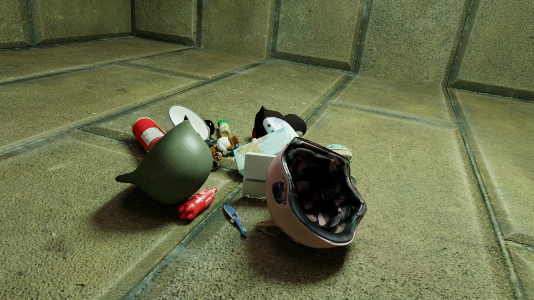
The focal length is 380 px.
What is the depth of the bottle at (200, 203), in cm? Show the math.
Opposite edges: (179, 217), (217, 189)
Physical span parallel to the image plane ≈ 11.4 cm
Span in the image = √((217 − 179)² + (217 − 189)²) = 47 px
Depth = focal length × physical span / span in the image = 380 × 11.4 / 47 = 92.2 cm
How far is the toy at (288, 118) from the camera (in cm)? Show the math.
Opposite edges: (254, 120), (306, 131)
Physical span parallel to the image plane ≈ 18.8 cm
Span in the image = √((306 − 254)² + (131 − 120)²) = 53 px
Depth = focal length × physical span / span in the image = 380 × 18.8 / 53 = 134.8 cm
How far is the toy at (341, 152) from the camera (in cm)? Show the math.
Opposite edges: (328, 145), (352, 160)
Physical span parallel to the image plane ≈ 9.9 cm
Span in the image = √((352 − 328)² + (160 − 145)²) = 28 px
Depth = focal length × physical span / span in the image = 380 × 9.9 / 28 = 134.4 cm
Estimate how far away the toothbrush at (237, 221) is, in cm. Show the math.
Opposite edges: (225, 204), (247, 236)
Physical span parallel to the image plane ≈ 9.0 cm
Span in the image = √((247 − 225)² + (236 − 204)²) = 39 px
Depth = focal length × physical span / span in the image = 380 × 9.0 / 39 = 87.7 cm
